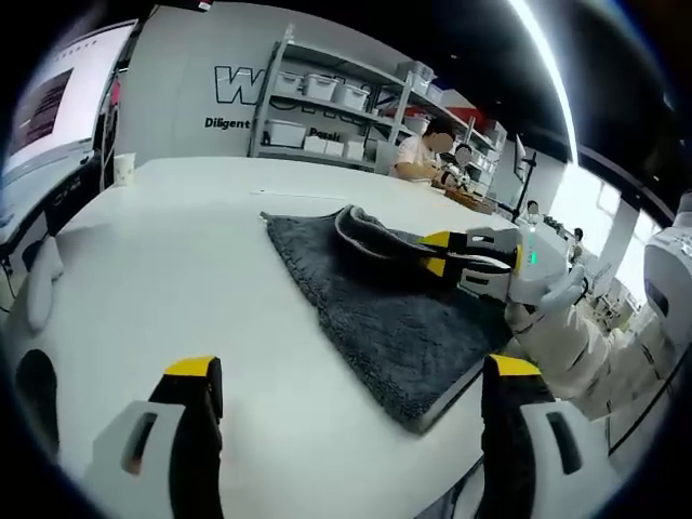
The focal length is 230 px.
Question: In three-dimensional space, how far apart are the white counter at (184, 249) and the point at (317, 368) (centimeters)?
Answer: 22.7 centimeters

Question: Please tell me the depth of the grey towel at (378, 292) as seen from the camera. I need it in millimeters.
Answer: 254 millimeters

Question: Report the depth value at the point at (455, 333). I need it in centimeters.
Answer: 21.9 centimeters

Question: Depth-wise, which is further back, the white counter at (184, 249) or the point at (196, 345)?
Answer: The white counter at (184, 249)

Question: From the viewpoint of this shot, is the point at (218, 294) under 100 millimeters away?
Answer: No

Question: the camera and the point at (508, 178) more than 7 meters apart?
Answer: No

